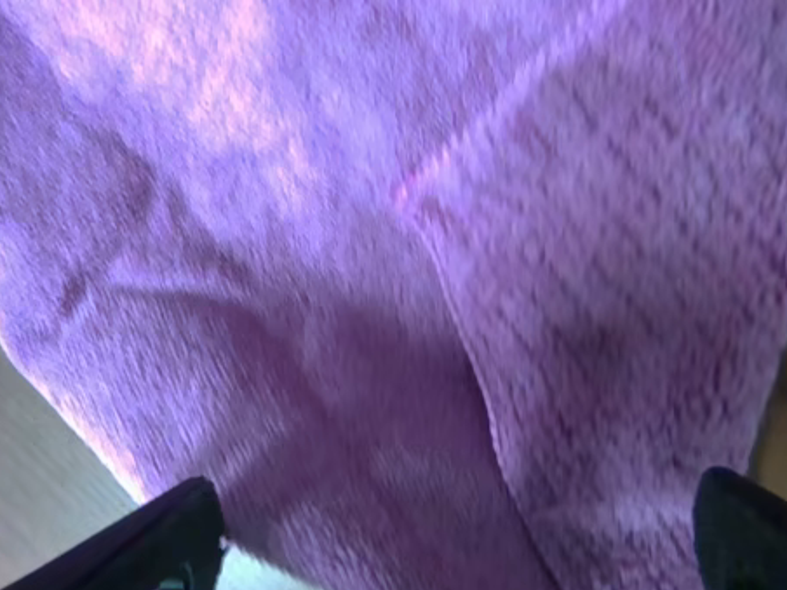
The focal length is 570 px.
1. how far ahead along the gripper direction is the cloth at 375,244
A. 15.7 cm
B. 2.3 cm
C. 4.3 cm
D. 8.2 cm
C.
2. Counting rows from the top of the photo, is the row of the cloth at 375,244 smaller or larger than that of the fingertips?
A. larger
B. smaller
B.
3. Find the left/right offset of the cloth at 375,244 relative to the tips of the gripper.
left by 1.5 cm
